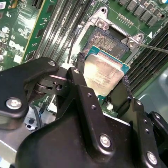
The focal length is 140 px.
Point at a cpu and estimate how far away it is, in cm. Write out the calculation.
Location: (104, 68)
Opposite edges: (84, 63), (117, 83)
Size in pixels = √((117 − 84)² + (83 − 63)²) = 39 px
Real size ≈ 4.1 cm
Distance = focal length × real size / size in pixels = 140 × 4.1 / 39 = 14.7 cm
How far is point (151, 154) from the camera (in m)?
0.069
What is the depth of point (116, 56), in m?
0.188
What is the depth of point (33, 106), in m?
0.231
